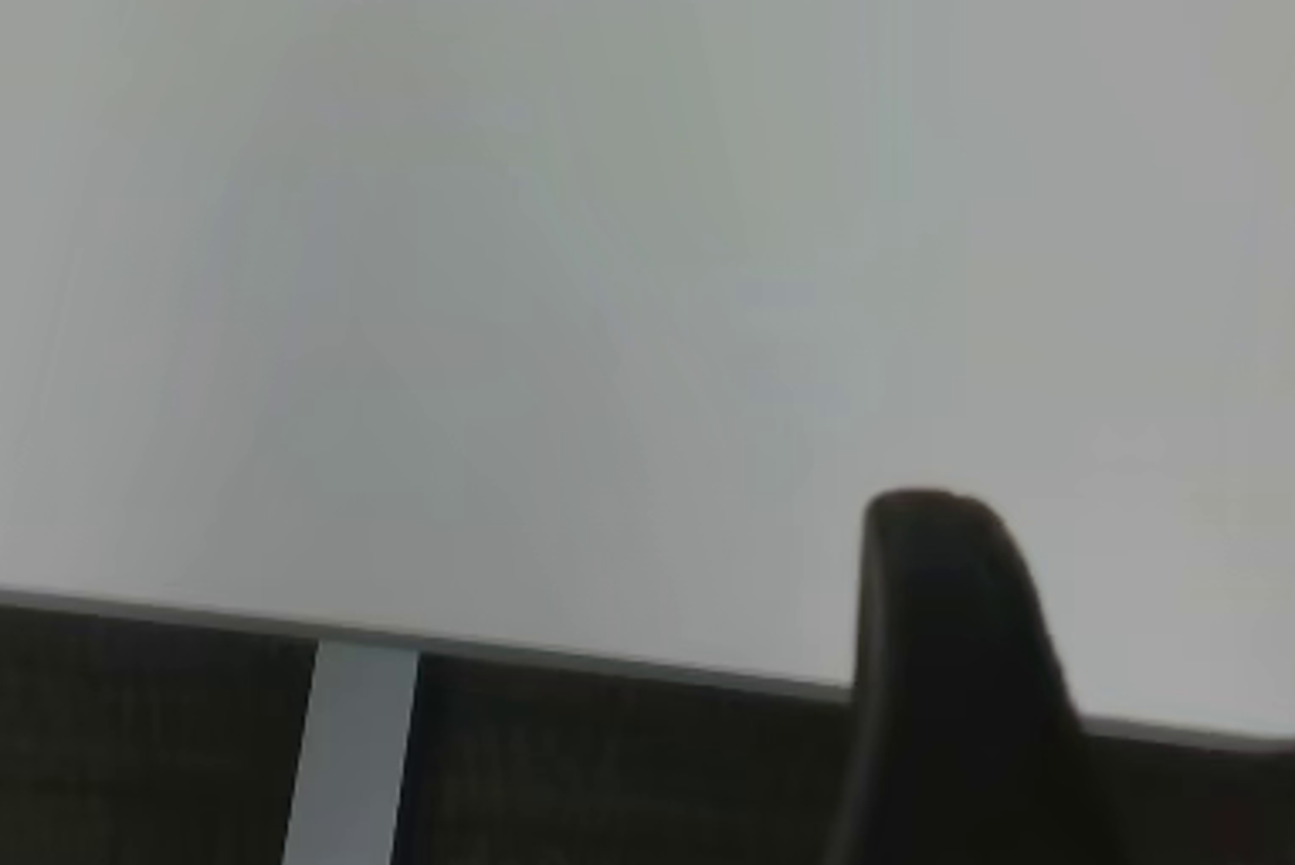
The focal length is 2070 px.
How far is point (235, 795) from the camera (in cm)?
139.3
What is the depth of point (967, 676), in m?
0.101
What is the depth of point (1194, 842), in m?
1.358
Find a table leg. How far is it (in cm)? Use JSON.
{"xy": [340, 842], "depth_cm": 134.5}
